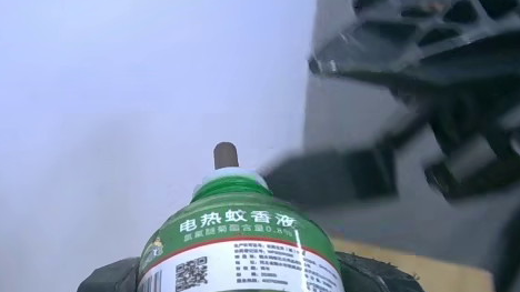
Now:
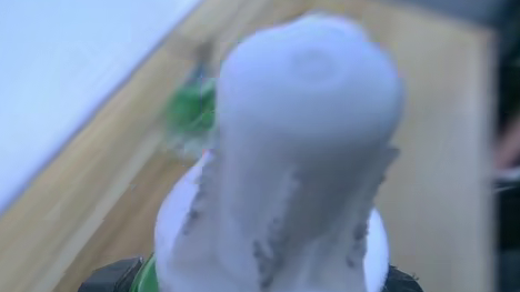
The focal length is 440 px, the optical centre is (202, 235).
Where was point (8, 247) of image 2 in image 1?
out of view
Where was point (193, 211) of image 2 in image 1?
moved
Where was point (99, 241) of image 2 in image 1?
out of view
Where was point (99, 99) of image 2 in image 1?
out of view
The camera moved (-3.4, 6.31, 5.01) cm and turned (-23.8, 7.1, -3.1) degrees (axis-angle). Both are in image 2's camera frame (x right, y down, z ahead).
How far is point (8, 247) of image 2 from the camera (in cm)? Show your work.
In image 1: out of view, so can't triangulate
Depth ~ 26.5 cm
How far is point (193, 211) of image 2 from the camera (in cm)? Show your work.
In image 1: it moved, so can't triangulate
Depth ~ 5.6 cm
